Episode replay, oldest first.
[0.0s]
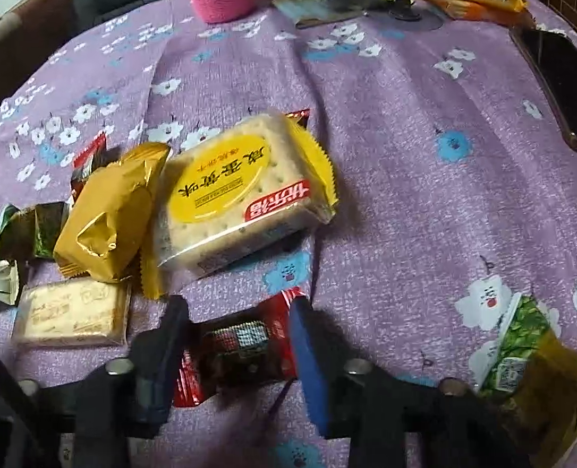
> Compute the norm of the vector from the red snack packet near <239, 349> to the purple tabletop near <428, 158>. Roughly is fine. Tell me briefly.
5 inches
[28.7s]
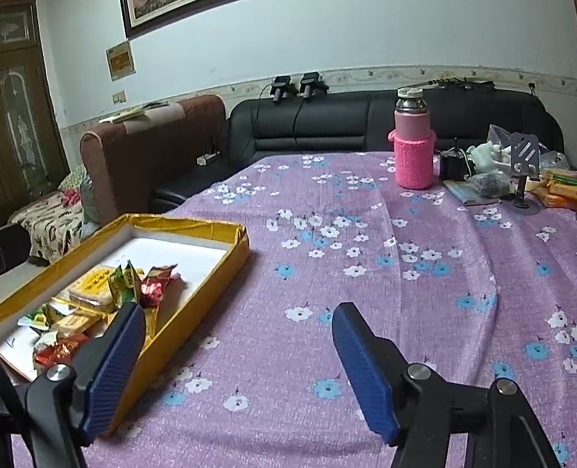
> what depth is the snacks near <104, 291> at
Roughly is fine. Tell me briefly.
Estimated at 13 inches.
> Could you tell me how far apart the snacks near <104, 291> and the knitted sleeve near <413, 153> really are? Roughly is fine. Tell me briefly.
Somewhere around 21 inches.
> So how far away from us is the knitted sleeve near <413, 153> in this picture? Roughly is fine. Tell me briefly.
21 inches, roughly.
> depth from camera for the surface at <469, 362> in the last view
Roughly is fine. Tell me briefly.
Roughly 9 inches.
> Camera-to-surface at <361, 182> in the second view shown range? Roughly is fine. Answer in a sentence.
The depth is 25 inches.
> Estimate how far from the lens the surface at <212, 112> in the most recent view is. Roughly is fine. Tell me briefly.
73 inches from the camera.
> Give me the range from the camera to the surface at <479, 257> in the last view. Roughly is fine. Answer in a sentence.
I'd estimate 14 inches.
